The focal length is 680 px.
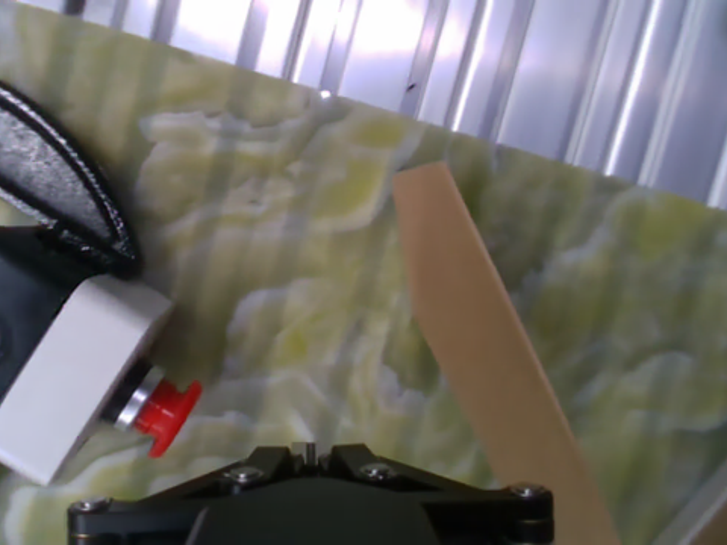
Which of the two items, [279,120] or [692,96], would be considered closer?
[279,120]

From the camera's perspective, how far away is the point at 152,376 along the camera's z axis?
273mm

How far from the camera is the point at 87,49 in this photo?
0.982 ft

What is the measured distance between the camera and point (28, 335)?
23.8 centimetres

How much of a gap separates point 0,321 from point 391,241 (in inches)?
6.76

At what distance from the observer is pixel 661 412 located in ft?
1.17

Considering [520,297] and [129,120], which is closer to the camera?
[129,120]

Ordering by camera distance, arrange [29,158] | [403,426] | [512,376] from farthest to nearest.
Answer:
[403,426], [29,158], [512,376]

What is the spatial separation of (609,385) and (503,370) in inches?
4.40

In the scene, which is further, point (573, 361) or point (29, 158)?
point (573, 361)

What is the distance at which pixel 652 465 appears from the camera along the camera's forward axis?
1.176 ft

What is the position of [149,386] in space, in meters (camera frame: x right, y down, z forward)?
(-0.086, 0.046, 0.269)

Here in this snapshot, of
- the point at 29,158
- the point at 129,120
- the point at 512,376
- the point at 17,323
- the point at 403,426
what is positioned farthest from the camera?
the point at 403,426

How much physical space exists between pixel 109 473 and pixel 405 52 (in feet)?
0.79

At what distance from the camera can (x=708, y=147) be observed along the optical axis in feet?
1.15

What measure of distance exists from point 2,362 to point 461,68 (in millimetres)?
235

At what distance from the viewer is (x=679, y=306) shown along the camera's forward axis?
1.158ft

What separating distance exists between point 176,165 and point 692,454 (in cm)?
29.5

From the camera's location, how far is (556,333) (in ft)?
1.13

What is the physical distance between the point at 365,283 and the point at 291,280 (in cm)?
3.6

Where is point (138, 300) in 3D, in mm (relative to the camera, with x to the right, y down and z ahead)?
(-89, 11, 268)

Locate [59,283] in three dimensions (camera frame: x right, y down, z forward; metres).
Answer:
(-0.109, 0.004, 0.241)

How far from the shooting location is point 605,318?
0.35 m
